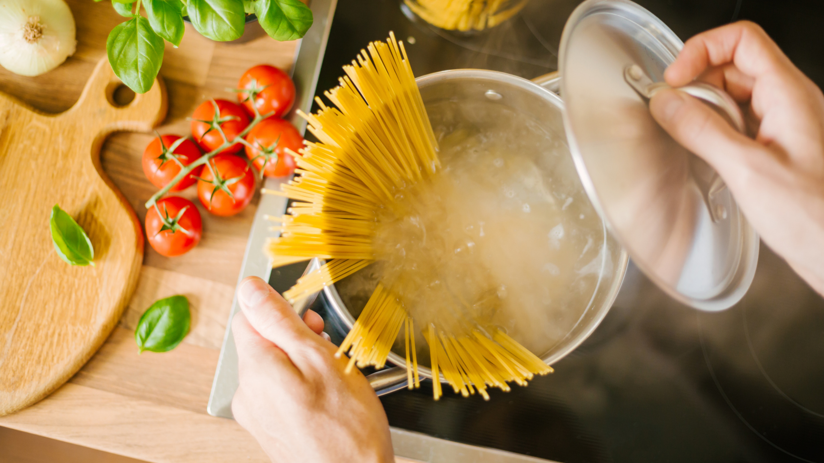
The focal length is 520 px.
true width of the red tomato near column 226, row 185: 4.3cm.
object width the pot rim near column 618, row 265: 19.8cm.
object width the stainless steel pot near column 550, row 121: 20.9cm.
direct distance the red tomato near column 226, row 185–the pot rim near column 618, row 265: 28.2cm.
